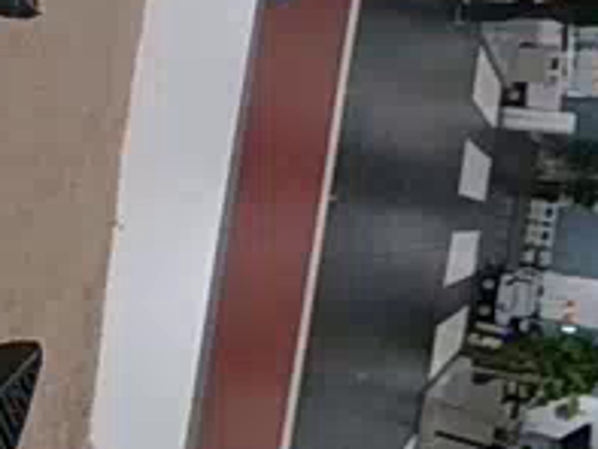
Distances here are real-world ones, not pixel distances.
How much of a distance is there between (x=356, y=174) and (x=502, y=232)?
6.927 m

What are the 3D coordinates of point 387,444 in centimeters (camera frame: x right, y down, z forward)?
(68.7, 171.3, 528.1)

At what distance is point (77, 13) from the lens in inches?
15.41

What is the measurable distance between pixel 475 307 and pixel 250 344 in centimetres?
638.0

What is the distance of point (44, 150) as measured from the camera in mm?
386

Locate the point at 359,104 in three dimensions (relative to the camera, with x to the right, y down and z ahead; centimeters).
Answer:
(32.4, -64.4, 349.9)

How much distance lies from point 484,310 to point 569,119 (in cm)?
280.2

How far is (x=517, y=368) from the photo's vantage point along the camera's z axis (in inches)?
327.36

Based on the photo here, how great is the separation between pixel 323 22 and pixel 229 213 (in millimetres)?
1058

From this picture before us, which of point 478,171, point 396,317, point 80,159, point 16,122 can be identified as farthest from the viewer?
point 478,171

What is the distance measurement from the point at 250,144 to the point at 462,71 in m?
3.918

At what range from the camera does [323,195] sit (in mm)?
3247

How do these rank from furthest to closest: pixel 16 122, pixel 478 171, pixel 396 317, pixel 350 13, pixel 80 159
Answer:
1. pixel 478 171
2. pixel 396 317
3. pixel 350 13
4. pixel 80 159
5. pixel 16 122

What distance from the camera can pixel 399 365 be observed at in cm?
526.7

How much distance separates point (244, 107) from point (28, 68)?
79.97 inches

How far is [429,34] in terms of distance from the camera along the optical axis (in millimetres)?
4618

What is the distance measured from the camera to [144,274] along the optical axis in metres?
0.509

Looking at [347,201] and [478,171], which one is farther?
[478,171]

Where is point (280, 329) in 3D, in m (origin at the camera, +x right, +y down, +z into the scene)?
(-0.085, 0.477, 3.072)

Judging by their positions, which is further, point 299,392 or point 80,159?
point 299,392

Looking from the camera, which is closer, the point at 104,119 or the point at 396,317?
the point at 104,119

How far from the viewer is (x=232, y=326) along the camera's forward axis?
261.7 centimetres

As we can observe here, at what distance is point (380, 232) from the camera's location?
13.941 feet
